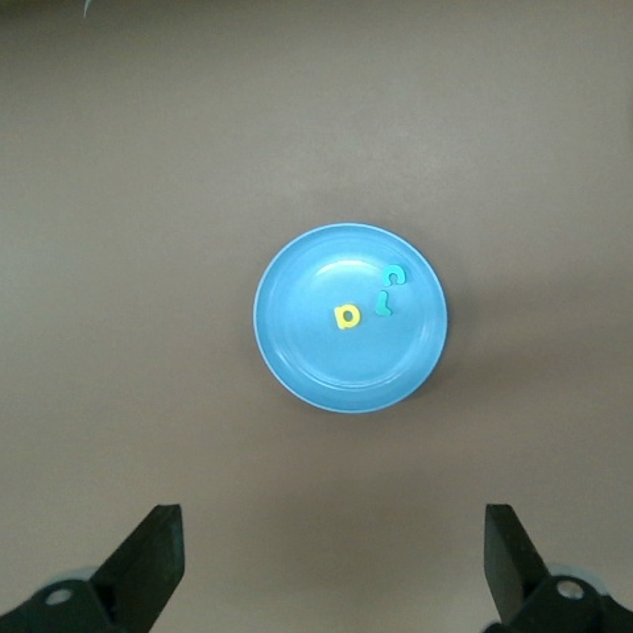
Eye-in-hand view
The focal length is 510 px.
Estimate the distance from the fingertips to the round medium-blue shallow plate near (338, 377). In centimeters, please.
38.8 centimetres
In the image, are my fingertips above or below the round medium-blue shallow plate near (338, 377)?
below
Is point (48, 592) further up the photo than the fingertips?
no
